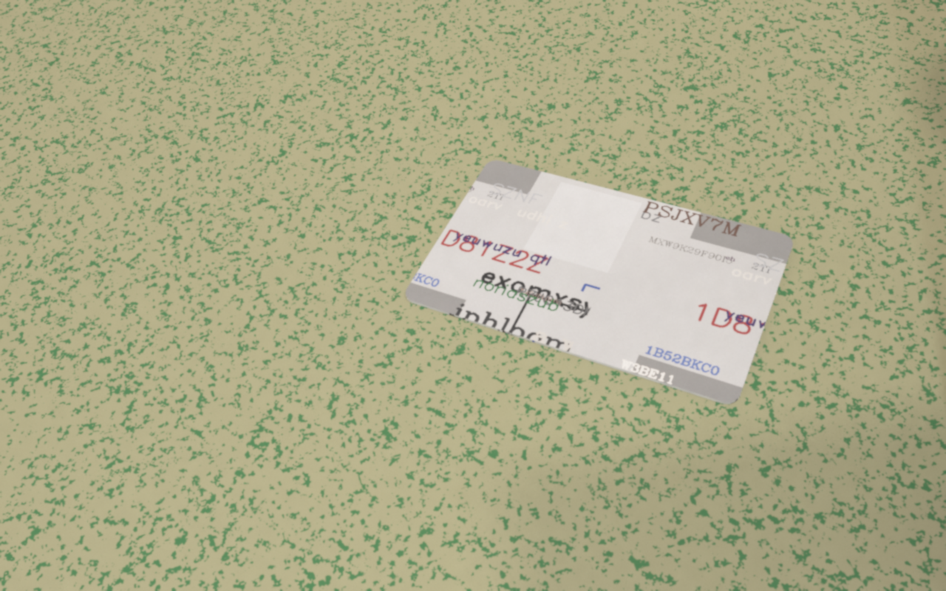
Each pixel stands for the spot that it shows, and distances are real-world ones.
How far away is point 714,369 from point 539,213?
65 millimetres

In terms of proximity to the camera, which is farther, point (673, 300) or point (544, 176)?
point (544, 176)

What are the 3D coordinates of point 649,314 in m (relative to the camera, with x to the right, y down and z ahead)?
(0.043, 0.005, 0.228)

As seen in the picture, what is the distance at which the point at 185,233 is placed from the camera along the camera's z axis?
0.262 metres

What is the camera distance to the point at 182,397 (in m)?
0.228

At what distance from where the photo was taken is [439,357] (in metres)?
0.228

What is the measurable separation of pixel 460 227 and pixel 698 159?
0.228 feet

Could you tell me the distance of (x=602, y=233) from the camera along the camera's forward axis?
0.246 m

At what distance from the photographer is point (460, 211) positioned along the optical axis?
25.6 centimetres

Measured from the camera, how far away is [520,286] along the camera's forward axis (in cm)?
23.8

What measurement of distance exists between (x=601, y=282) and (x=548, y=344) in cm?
2.3

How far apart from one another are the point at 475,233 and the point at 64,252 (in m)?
0.115

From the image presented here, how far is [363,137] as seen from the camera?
280 mm

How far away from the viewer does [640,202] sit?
0.252 meters

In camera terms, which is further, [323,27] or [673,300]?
[323,27]

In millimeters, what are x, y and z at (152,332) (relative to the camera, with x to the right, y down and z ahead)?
(-82, 10, 241)
